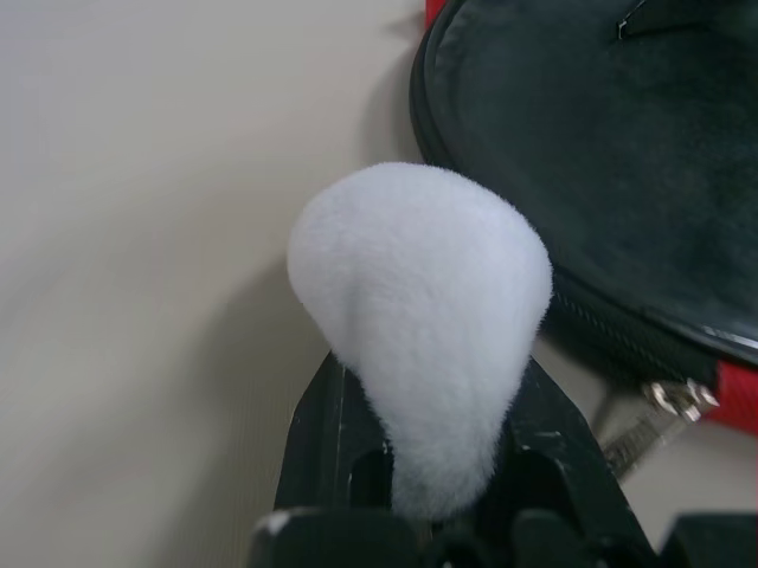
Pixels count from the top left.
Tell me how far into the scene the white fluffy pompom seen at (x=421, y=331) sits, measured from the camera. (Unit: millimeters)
about 60 mm
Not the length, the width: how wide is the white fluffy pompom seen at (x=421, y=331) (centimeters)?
about 3.4 cm
